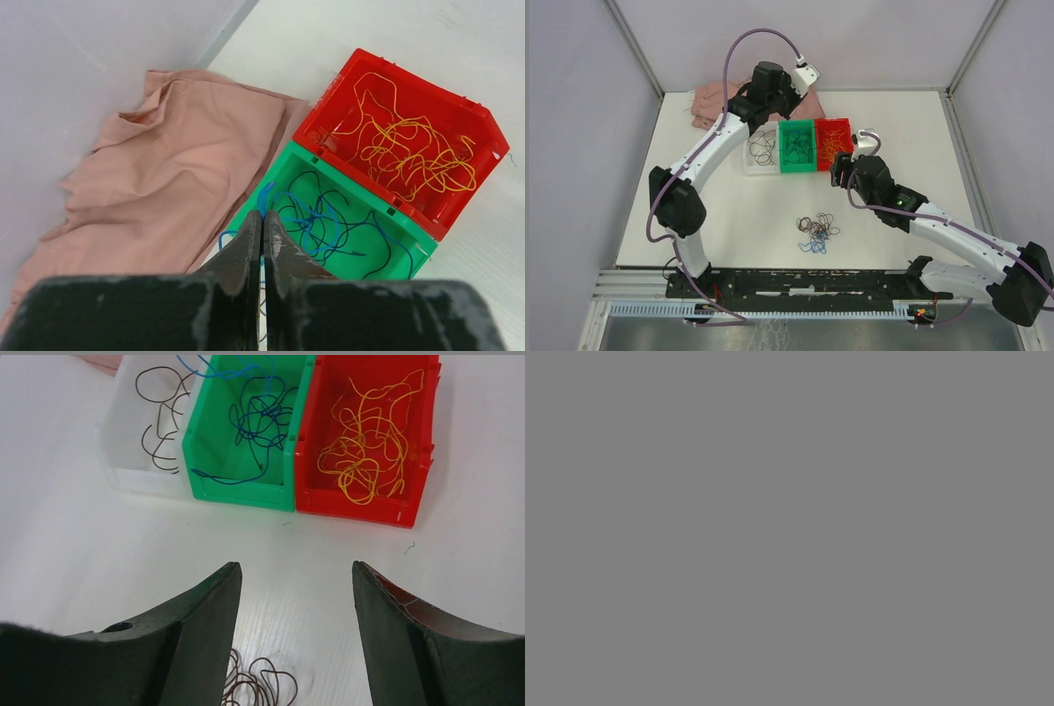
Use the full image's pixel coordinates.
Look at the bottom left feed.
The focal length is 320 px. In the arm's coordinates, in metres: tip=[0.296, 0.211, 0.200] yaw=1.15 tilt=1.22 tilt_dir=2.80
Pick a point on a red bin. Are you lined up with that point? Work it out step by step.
Red bin: at (347, 509)
Spot straight below the gripper: (333, 604)
Error right in the picture ≈ 0.020 m
Error up in the picture ≈ 0.090 m
Picture right, in the arm's axes = (cos(yaw), sin(yaw)) = (cos(1.15), sin(1.15)) = (0.408, 0.913)
Picture up, in the arm's axes = (-sin(yaw), cos(yaw)) = (-0.913, 0.408)
Move = error right × picture right + error up × picture up = 0.020 × (0.408, 0.913) + 0.090 × (-0.913, 0.408) = (-0.074, 0.055) m
New position = tip + move = (0.296, 0.211) + (-0.074, 0.055) = (0.222, 0.266) m
Distance to move = √((-0.074)² + 0.055²) = 0.092 m
Lined up (within 0.02 m)? 0.092 ≥ 0.02, so no
